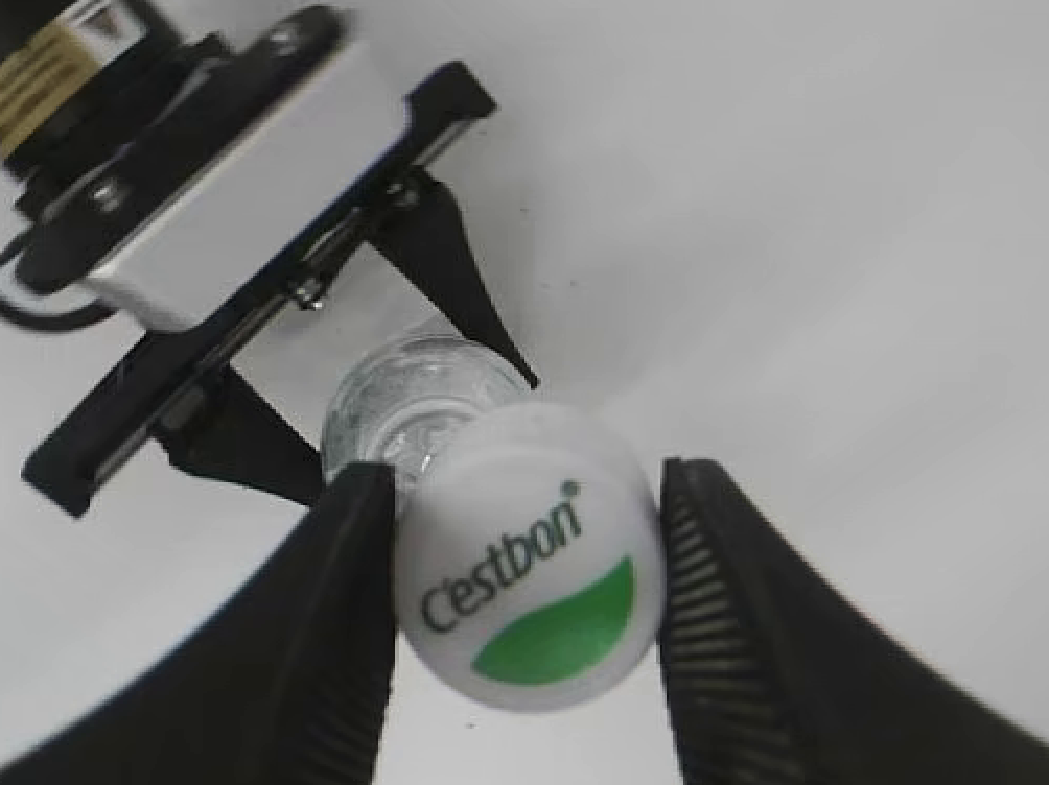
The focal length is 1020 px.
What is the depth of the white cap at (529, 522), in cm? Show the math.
Physical size ~ 3.2 cm
Edge pixels: (529, 403), (529, 710)
Size in the image = 710 - 403 = 307 px
Depth = focal length * physical size / size in the image = 1020 * 3.2 / 307 = 10.6 cm
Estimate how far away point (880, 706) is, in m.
0.071
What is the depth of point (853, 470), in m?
0.379
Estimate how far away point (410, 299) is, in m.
0.365
